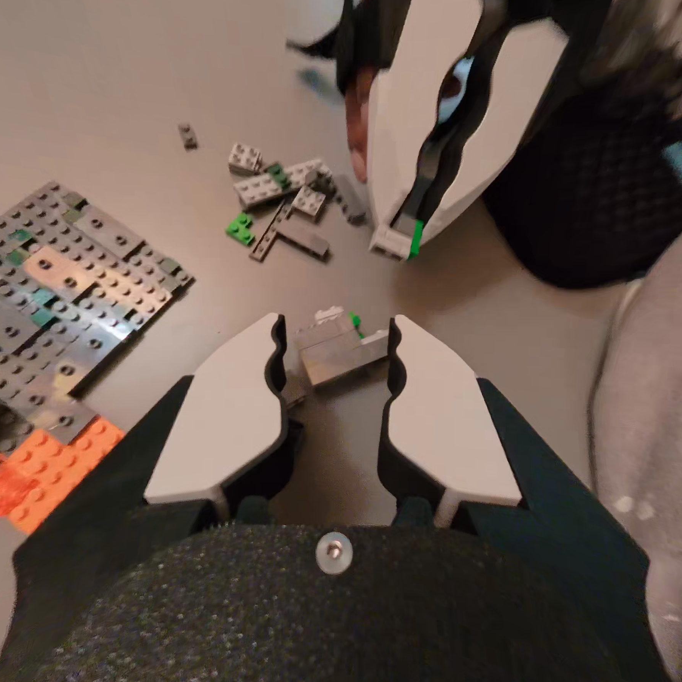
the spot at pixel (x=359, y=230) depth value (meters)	0.204
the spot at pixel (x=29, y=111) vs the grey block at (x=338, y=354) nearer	grey block at (x=338, y=354)
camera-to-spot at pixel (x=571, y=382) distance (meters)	0.201
